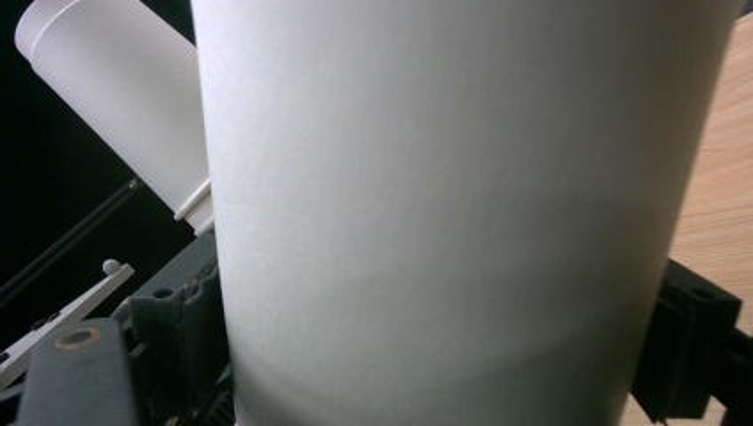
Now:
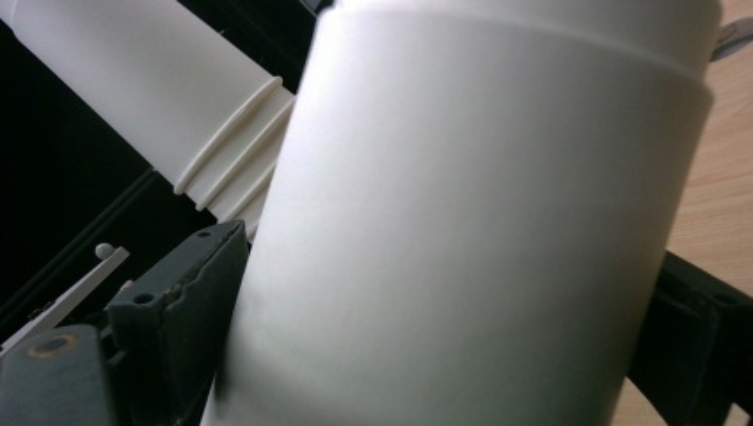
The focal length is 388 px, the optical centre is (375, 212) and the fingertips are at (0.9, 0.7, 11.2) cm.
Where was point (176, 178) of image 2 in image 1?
[178, 205]
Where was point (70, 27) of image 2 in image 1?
[86, 60]
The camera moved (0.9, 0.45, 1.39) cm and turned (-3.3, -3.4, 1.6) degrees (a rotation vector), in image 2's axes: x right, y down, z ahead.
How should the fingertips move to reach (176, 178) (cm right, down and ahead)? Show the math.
In image 1: (178, 205)
Lens distortion: small
Corrected for the turn = (178, 205) rotated by (3.3, 3.4, -1.6) degrees = (205, 188)
Shift in x = 205 - 176 = 29 px
Pixels from centre = 205 - 375 = -170 px
Depth = (focal length · move right - pixels from centre · move ahead) / shift = (388 · 0.9 - (-170) · 1.39) / 29 = (349.2 - (-236.3)) / 29 = 585.5 / 29 = 20.2 cm
Right of the camera = (x - centre x) · depth / focal length = (176 - 375) · 20.2 / 388 = -10.4 cm
Down from the camera = (y - centre y) · depth / focal length = (178 - 212) · 20.2 / 388 = -1.8 cm
Offset = (right, down, depth) - fingertips = (-10.4, -1.8, 20.2) - (0.9, 0.7, 11.2) = (-11.3, -2.5, 9.0) cm
Between the fingers? no
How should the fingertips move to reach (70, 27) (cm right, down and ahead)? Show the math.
In image 1: (86, 60)
Lens distortion: small
Corrected for the turn = (86, 60) rotated by (3.3, 3.4, -1.6) degrees = (110, 48)
Shift in x = 110 - 70 = 40 px
Pixels from centre = 110 - 375 = -265 px
Depth = (focal length · move right - pixels from centre · move ahead) / shift = (388 · 0.9 - (-265) · 1.39) / 40 = (349.2 - (-368.35)) / 40 = 717.55 / 40 = 17.9 cm
Right of the camera ≈ -14.3 cm
Down from the camera ≈ -8.7 cm
Offset = (right, down, depth) - fingertips = (-14.3, -8.7, 17.9) - (0.9, 0.7, 11.2) = (-15.2, -9.4, 6.7) cm
Between the fingers? no
